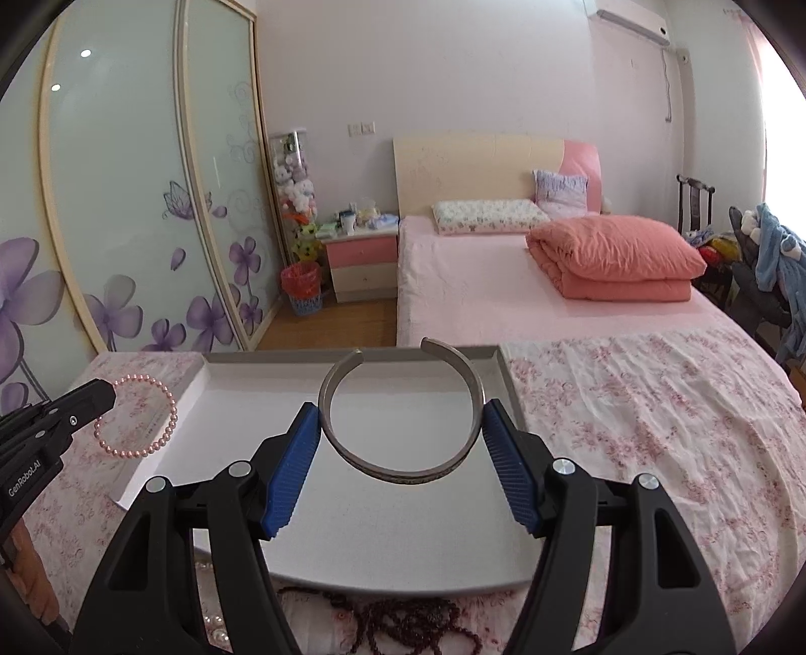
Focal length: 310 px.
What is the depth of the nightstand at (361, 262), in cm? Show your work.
True size ≈ 45.7 cm
Edge pixels: (358, 227), (365, 300)
Size in pixels = √((365 - 358)² + (300 - 227)²) = 73 px
Distance = focal length · true size / size in pixels = 310 · 45.7 / 73 = 194.1 cm
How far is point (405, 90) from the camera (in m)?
1.565
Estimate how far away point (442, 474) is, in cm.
11.2
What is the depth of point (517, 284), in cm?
109.5
